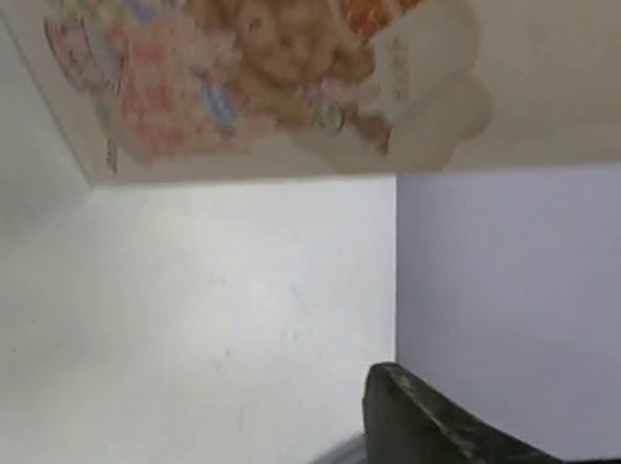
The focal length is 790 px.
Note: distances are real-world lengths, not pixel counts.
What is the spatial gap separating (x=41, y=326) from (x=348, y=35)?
0.193 meters

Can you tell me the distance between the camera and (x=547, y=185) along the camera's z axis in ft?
2.664

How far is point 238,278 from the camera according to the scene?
0.522 metres

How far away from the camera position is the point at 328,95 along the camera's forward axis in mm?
293

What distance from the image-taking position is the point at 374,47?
0.272 m

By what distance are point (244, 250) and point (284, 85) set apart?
0.243m

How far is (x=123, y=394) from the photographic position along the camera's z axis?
410 millimetres

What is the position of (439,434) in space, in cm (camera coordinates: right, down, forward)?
(1.7, 2.7, 10.4)

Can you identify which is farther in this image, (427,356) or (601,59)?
(427,356)

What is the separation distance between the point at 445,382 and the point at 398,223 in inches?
6.93

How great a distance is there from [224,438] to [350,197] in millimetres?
270

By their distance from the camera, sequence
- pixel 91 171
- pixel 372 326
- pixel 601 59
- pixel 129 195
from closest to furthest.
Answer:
1. pixel 601 59
2. pixel 91 171
3. pixel 129 195
4. pixel 372 326

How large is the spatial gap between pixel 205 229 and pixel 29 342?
16.1 cm

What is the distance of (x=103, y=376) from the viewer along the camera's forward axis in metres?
0.394

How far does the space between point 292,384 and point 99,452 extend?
0.229 m

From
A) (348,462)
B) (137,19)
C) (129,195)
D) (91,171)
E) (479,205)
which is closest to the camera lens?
(137,19)

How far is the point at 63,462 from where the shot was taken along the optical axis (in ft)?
1.197

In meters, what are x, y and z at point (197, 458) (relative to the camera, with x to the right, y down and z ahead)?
(-0.069, 0.140, 0.476)

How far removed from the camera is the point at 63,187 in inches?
14.51

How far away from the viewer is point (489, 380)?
2.752ft

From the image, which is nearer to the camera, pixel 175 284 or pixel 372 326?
pixel 175 284

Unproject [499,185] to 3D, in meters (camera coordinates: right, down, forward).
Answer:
(0.187, -0.045, 0.830)

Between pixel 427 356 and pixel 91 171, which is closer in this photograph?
pixel 91 171
